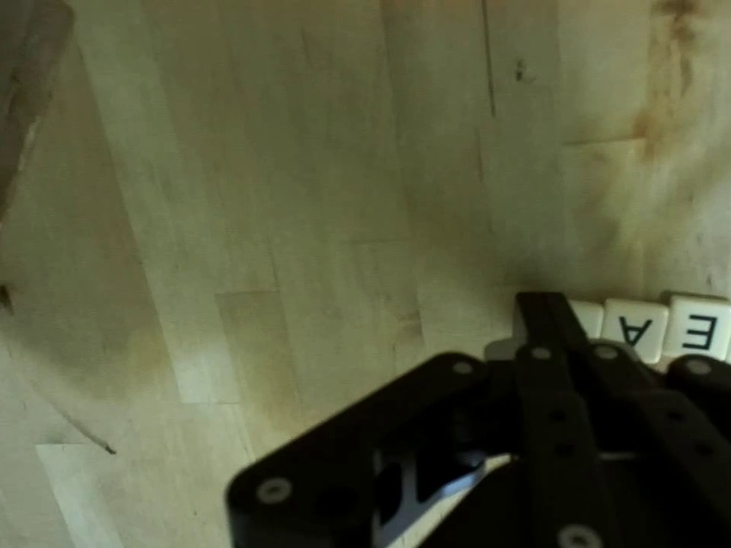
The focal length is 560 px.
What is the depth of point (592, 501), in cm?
7.5
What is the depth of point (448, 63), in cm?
15.5
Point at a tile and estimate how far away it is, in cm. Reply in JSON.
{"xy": [636, 318], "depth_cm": 16.8}
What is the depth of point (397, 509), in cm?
10.4
